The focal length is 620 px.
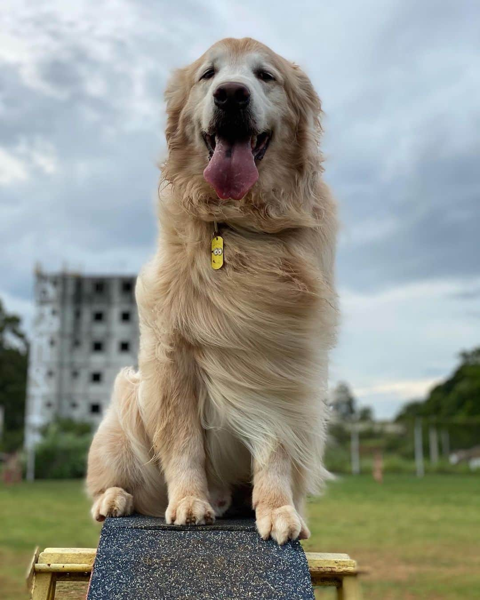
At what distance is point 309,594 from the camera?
2.29m

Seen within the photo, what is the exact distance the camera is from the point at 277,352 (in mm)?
2723

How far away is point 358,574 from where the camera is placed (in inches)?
104

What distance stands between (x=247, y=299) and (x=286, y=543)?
0.99 m

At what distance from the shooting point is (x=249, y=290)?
2.65 metres

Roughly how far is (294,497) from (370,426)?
25.9m

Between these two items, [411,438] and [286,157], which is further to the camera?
[411,438]

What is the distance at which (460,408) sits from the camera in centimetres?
4550

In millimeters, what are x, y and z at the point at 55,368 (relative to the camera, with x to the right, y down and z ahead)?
(-11404, 4251, 38562)

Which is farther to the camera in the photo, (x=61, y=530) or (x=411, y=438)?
(x=411, y=438)

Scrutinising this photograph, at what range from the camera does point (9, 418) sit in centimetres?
4434

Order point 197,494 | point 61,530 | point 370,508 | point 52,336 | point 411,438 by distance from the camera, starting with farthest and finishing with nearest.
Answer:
point 52,336 > point 411,438 > point 370,508 > point 61,530 > point 197,494

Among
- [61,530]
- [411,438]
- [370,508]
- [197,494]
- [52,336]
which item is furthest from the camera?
[52,336]

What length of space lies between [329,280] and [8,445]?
39.2 metres

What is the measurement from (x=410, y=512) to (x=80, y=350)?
3004 centimetres

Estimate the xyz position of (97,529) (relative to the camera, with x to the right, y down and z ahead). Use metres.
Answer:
(-2.46, 3.96, 10.74)

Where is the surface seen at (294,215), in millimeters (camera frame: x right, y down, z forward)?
(240, -371, 2742)

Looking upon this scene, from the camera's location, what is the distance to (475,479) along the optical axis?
2147 centimetres

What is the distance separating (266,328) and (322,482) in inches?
37.9

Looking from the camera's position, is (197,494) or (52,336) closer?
(197,494)

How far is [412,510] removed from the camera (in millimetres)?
13367

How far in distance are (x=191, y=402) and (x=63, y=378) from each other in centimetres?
3872

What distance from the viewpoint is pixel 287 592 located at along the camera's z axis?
2279 millimetres
